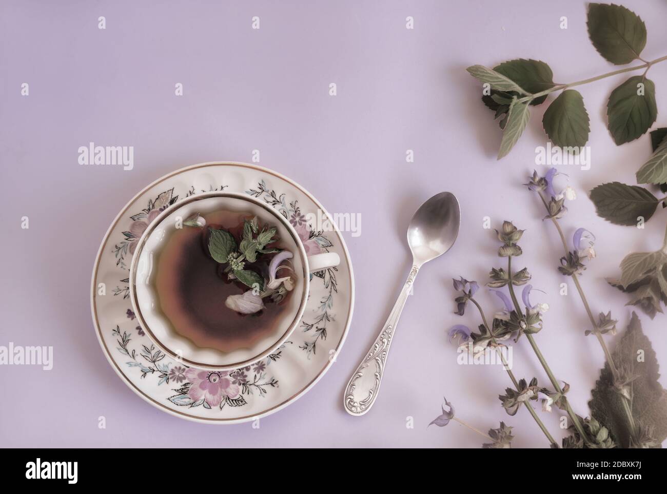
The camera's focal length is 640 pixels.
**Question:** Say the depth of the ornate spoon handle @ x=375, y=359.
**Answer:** 37.0 cm from the camera.

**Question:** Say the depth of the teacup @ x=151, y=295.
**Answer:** 33.7 cm from the camera.

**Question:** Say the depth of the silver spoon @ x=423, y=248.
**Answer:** 37.5 cm from the camera.

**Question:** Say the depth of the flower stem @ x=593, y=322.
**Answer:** 38.0 cm from the camera.

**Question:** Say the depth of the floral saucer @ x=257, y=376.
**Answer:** 36.0 cm from the camera.

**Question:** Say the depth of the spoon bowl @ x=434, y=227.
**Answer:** 37.3 cm from the camera.

